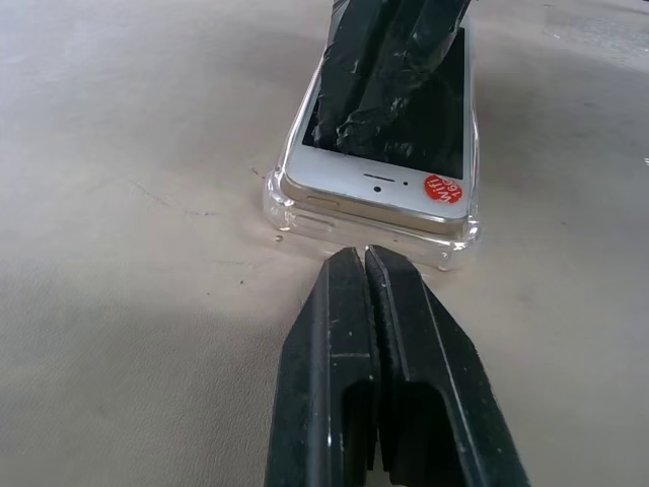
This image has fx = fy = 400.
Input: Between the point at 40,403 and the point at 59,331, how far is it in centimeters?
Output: 1.6
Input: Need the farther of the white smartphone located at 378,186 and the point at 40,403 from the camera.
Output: white smartphone located at 378,186
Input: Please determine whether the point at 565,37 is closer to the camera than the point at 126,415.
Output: no
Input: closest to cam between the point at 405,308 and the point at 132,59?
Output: point at 405,308
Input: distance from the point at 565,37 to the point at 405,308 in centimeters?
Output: 21.5
